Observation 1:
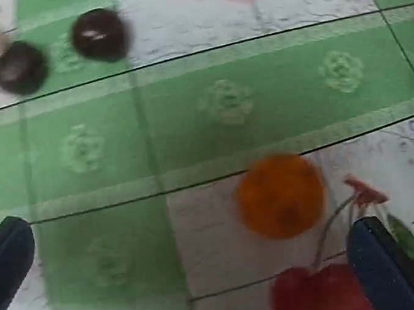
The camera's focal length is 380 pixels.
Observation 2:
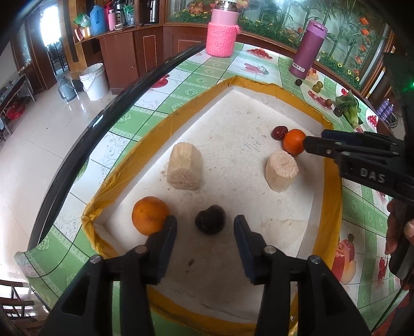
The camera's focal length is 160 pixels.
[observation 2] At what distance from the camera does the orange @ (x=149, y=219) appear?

4.4 in.

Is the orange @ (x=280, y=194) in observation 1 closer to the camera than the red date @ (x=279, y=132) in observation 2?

Yes.

